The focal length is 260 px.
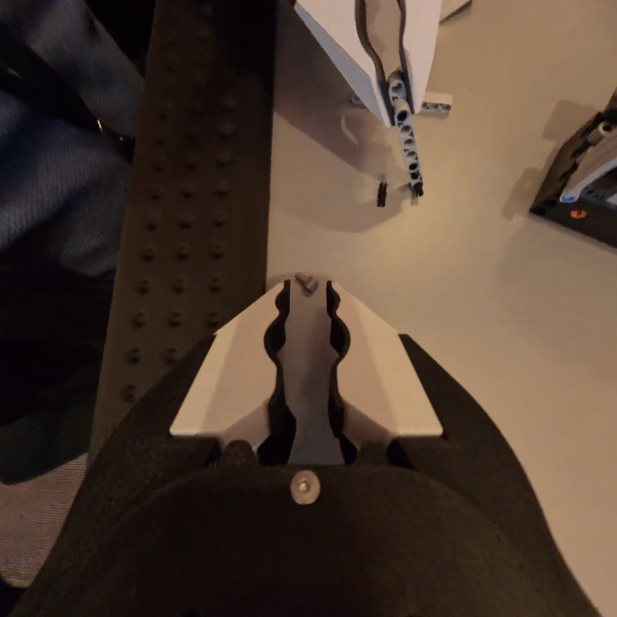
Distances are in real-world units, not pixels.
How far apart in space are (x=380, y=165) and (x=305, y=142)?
5.8cm

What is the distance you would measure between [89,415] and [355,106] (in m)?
0.36

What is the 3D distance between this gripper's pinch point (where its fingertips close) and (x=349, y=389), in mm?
88

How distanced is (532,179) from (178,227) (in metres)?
0.24

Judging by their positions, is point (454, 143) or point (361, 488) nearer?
point (361, 488)

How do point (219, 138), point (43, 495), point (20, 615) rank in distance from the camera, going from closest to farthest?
point (20, 615) < point (219, 138) < point (43, 495)

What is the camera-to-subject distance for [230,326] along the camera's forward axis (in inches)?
3.82

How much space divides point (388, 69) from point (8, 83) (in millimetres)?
239

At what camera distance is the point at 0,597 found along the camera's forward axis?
154mm

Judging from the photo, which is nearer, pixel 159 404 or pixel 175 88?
pixel 159 404

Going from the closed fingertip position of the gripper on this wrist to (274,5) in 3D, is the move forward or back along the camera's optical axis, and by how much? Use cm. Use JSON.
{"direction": "forward", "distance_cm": 6.2}

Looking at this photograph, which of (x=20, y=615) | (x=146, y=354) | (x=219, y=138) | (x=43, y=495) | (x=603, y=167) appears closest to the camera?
(x=20, y=615)

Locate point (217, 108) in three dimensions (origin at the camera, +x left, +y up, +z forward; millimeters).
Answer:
(64, 140, 182)

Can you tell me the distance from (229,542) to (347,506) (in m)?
0.02

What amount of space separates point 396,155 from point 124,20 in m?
0.31

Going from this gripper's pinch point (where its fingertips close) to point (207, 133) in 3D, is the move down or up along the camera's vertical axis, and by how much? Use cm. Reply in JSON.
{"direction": "up", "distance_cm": 10.6}

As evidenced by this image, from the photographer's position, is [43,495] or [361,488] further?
[43,495]

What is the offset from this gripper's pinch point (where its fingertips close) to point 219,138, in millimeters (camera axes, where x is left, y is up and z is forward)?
(61, 102, 25)

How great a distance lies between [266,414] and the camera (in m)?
0.07

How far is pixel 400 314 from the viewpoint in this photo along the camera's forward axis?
16.5 centimetres

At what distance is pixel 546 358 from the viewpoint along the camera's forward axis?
152 mm

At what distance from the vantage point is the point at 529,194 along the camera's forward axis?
171mm

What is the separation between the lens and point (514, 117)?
0.18 metres

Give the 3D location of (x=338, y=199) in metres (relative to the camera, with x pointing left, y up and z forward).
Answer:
(-0.022, 0.077, 0.184)

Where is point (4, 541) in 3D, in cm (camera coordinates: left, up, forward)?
(94.8, -72.5, 80.6)

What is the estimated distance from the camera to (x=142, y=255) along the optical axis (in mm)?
166

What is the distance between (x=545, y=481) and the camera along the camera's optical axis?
141mm
